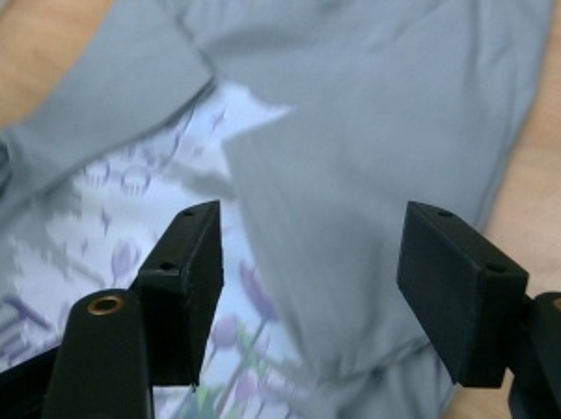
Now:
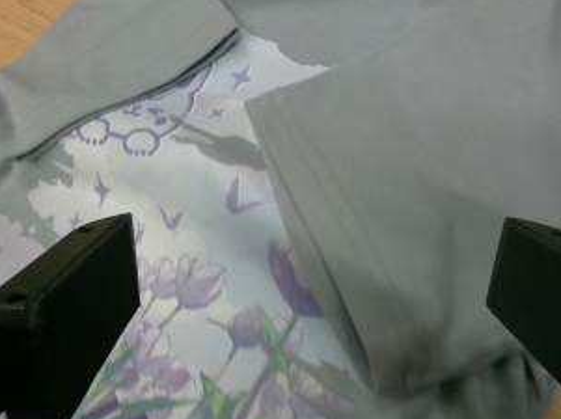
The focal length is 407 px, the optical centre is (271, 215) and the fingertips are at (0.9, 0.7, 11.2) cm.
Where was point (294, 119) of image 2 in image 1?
[260, 157]
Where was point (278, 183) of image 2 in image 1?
[246, 212]
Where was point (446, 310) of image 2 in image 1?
[371, 313]
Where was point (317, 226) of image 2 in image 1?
[275, 248]
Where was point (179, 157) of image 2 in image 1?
[167, 190]
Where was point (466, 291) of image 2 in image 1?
[388, 298]
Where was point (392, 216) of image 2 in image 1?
[333, 239]
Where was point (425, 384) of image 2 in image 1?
[355, 372]
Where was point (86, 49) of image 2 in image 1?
[90, 97]
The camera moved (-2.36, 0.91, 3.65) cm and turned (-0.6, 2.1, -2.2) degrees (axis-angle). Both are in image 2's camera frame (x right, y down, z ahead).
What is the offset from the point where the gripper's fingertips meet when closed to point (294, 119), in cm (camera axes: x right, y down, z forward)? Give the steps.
Match in image 1: (260, 157)
Lens distortion: small
Without the rotation = (260, 157) rotated by (0.6, -2.1, 2.2) degrees = (247, 152)
Parallax in x = 247 - 294 = -47 px
Pixels from centre = 247 - 271 = -24 px
Depth = (focal length * move right - pixels from centre * move ahead) / parallax = (407 * (-2.36) - (-24) * 3.65) / (-47) = (-960.52 - (-87.6)) / (-47) = -872.92 / (-47) = 18.6 cm
Right of the camera = (x - centre x) * depth / focal length = (294 - 271) * 18.6 / 407 = 1.1 cm
Down from the camera = (y - centre y) * depth / focal length = (119 - 215) * 18.6 / 407 = -4.4 cm
Offset = (right, down, depth) - fingertips = (1.1, -4.4, 18.6) - (0.9, 0.7, 11.2) = (0.2, -5.1, 7.4) cm
Would closing now pinch that exact spot? no
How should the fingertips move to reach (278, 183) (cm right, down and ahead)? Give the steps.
Match in image 1: (246, 212)
Lens distortion: small
Without the rotation = (246, 212) rotated by (0.6, -2.1, 2.2) degrees = (231, 206)
Parallax in x = 231 - 278 = -47 px
Pixels from centre = 231 - 271 = -40 px
Depth = (focal length * move right - pixels from centre * move ahead) / parallax = (407 * (-2.36) - (-40) * 3.65) / (-47) = (-960.52 - (-146)) / (-47) = -814.52 / (-47) = 17.3 cm
Right of the camera = (x - centre x) * depth / focal length = (278 - 271) * 17.3 / 407 = 0.3 cm
Down from the camera = (y - centre y) * depth / focal length = (183 - 215) * 17.3 / 407 = -1.4 cm
Offset = (right, down, depth) - fingertips = (0.3, -1.4, 17.3) - (0.9, 0.7, 11.2) = (-0.6, -2.1, 6.1) cm
Would closing now pinch that exact spot? no
